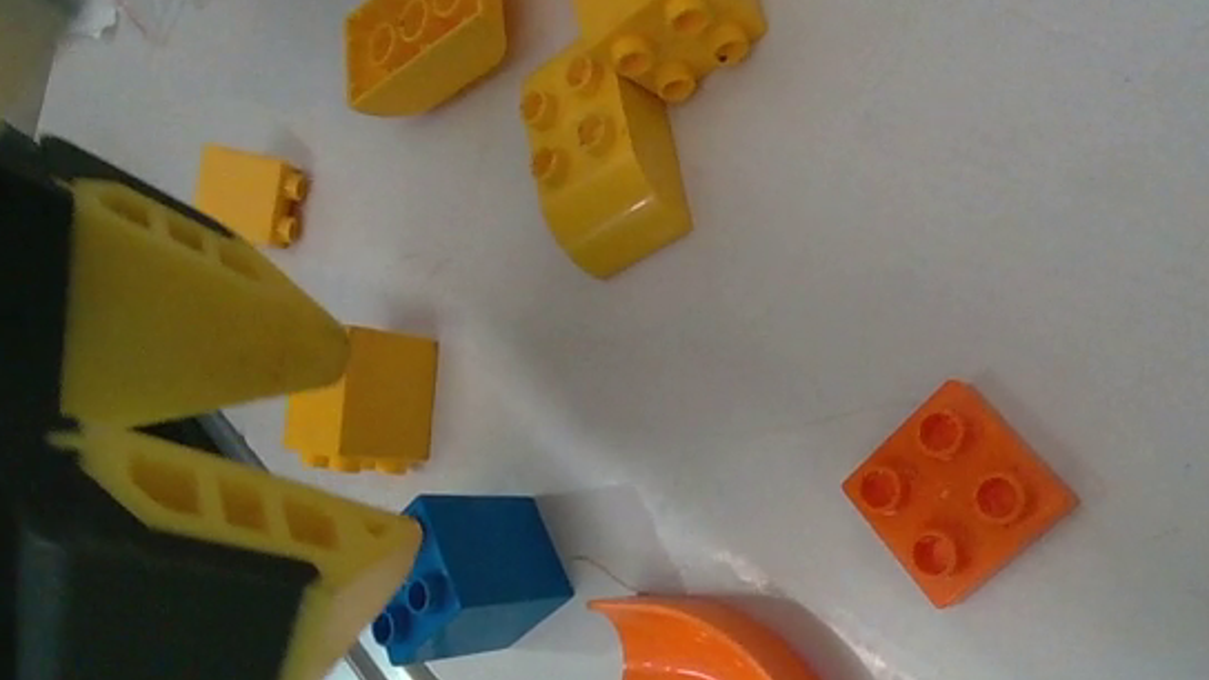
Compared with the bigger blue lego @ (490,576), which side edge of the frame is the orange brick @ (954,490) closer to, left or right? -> right
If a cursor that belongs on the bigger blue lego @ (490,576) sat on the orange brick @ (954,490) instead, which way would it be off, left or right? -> right
